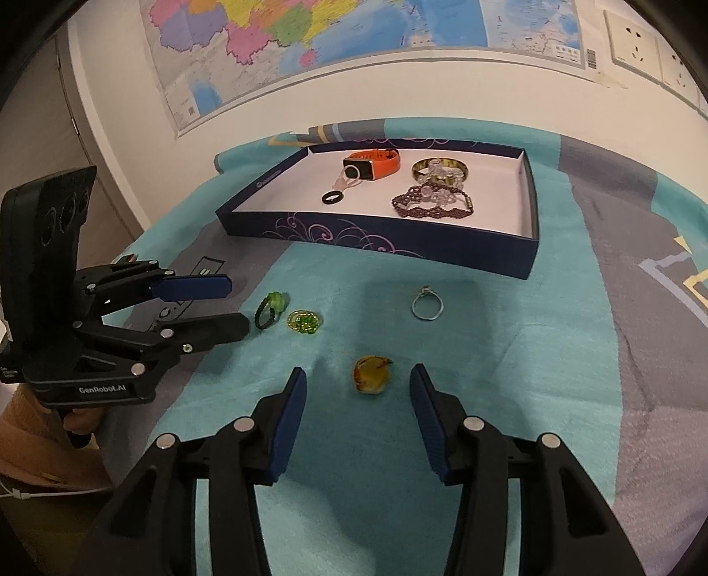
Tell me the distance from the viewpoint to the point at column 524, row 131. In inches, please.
9.9 in

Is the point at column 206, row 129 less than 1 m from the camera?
yes

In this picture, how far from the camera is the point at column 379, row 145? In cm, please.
30.3 cm

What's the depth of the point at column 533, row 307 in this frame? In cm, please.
13.6 cm

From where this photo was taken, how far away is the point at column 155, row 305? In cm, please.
22.1 cm

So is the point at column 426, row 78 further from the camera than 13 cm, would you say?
yes

